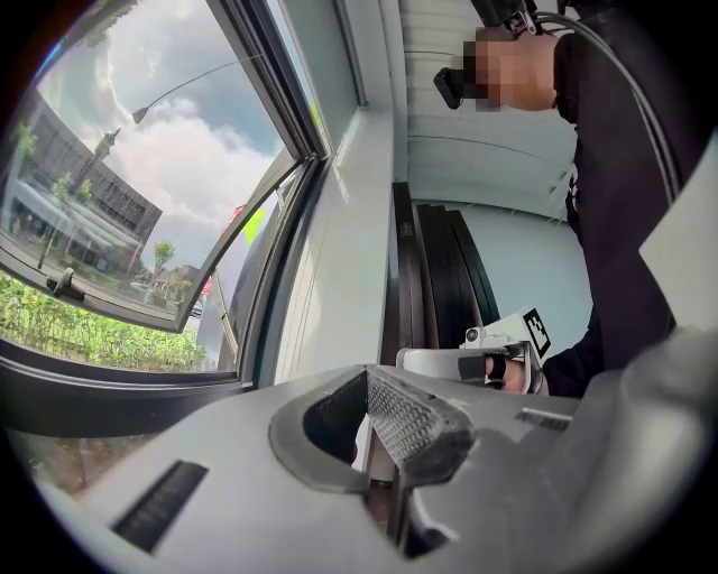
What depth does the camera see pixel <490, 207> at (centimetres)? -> approximately 161.7 centimetres
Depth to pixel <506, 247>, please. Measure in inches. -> approximately 56.8 inches
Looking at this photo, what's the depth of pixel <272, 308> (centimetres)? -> approximately 38.7 centimetres
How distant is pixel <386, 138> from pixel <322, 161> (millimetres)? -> approximately 334 millimetres
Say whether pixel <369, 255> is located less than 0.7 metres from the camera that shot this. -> yes
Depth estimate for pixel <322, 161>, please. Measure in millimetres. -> approximately 558 millimetres
